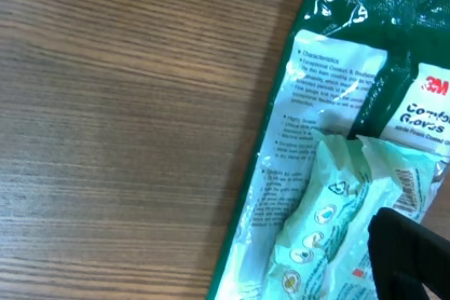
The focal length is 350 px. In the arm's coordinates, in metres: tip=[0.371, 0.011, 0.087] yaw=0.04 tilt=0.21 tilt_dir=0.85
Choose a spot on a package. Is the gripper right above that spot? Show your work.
Package: at (405, 42)
Going straight down, the gripper lands at: (158, 114)
Offset right in the picture ~ 0.130 m
Offset up in the picture ~ 0.039 m
Picture right, in the arm's axes = (cos(yaw), sin(yaw)) = (cos(0.04), sin(0.04)) = (0.999, 0.040)
Picture up, in the arm's axes = (-sin(yaw), cos(yaw)) = (-0.040, 0.999)
Move = offset right * picture right + offset up * picture up = 0.130 * (0.999, 0.040) + 0.039 * (-0.040, 0.999) = (0.128, 0.044) m
Goal = tip + move = (0.371, 0.011) + (0.128, 0.044) = (0.499, 0.055) m
Length of the move = sqrt(0.128**2 + 0.044**2) = 0.135 m
Lined up (within 0.02 m)? 0.135 >= 0.02, so no
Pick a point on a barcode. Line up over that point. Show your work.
Barcode: at (407, 203)
Going straight down, the gripper lands at: (158, 114)
Offset right in the picture ~ 0.127 m
Offset up in the picture ~ -0.042 m
Picture right, in the arm's axes = (cos(yaw), sin(yaw)) = (cos(0.04), sin(0.04)) = (0.999, 0.040)
Picture up, in the arm's axes = (-sin(yaw), cos(yaw)) = (-0.040, 0.999)
Move = offset right * picture right + offset up * picture up = 0.127 * (0.999, 0.040) + (-0.042) * (-0.040, 0.999) = (0.129, -0.037) m
Goal = tip + move = (0.371, 0.011) + (0.129, -0.037) = (0.500, -0.026) m
Length of the move = sqrt(0.129**2 + (-0.037)**2) = 0.134 m
Lined up before the move (within 0.02 m)? 0.134 >= 0.02, so no
